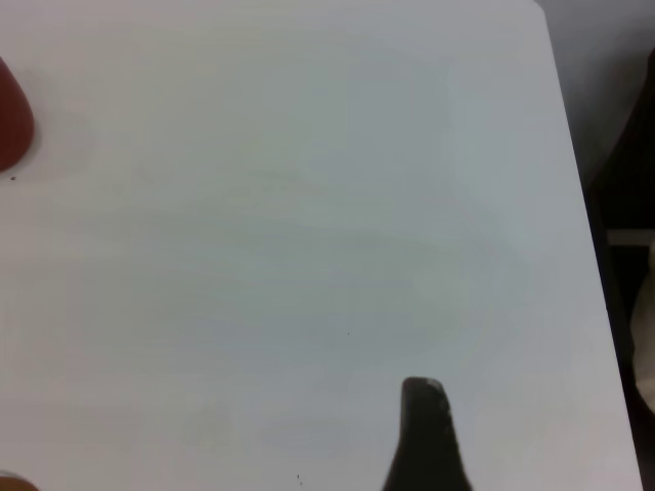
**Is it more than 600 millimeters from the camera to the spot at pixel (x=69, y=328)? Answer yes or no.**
No.

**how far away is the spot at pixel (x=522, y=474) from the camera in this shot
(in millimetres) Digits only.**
429

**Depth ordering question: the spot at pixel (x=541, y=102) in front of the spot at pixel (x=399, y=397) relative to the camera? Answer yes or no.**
No.

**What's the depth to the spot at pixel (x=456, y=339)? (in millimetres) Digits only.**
475

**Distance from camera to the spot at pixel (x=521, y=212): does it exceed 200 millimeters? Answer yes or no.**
Yes.

